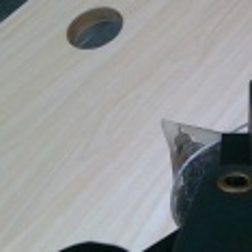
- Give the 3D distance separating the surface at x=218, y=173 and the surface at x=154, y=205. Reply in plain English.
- It comes to 0.238 m.
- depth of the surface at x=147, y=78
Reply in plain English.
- 0.371 m.
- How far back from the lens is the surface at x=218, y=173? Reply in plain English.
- Approximately 0.077 m.
